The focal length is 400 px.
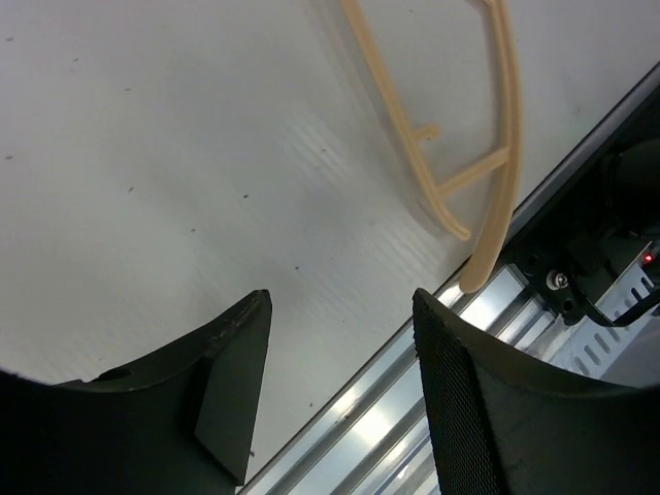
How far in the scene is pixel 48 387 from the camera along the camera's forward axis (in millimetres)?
43

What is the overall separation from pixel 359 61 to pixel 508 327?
7.44 inches

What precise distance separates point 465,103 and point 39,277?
0.837 ft

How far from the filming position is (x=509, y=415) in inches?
2.38

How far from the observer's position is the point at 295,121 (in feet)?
0.735

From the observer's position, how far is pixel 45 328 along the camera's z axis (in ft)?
0.659

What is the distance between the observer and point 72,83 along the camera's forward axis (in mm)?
199

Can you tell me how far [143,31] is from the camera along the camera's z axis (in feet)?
0.672

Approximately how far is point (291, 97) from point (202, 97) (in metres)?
0.047

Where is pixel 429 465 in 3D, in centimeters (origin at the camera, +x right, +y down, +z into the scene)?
(5.9, 13.7, 25.1)

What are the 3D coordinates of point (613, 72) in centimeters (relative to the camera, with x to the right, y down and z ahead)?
(18.8, -11.9, 27.0)

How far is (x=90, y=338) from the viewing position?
0.675 ft

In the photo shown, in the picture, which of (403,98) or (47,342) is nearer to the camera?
(47,342)

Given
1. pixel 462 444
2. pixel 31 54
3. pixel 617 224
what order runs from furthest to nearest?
1. pixel 617 224
2. pixel 31 54
3. pixel 462 444

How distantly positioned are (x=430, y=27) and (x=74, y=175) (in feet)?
0.704

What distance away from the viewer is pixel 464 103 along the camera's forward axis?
0.246 metres
